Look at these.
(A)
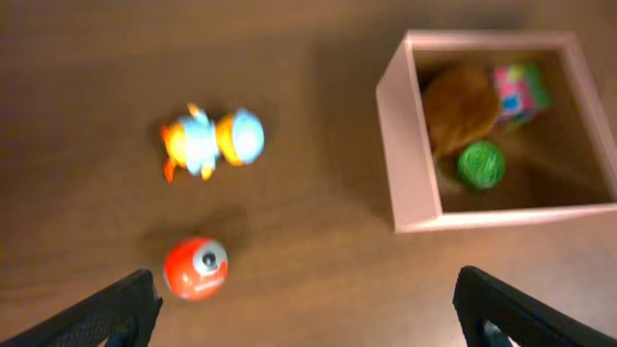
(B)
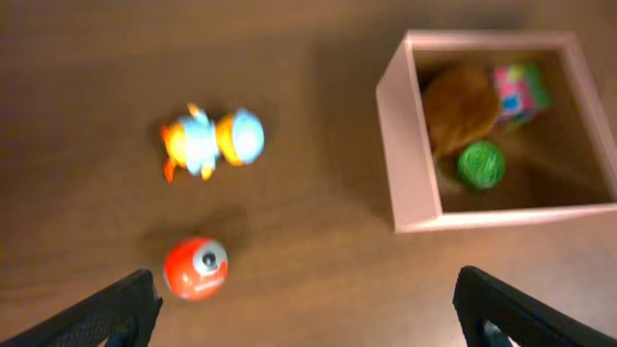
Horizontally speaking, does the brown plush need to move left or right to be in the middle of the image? Left
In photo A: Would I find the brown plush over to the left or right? Right
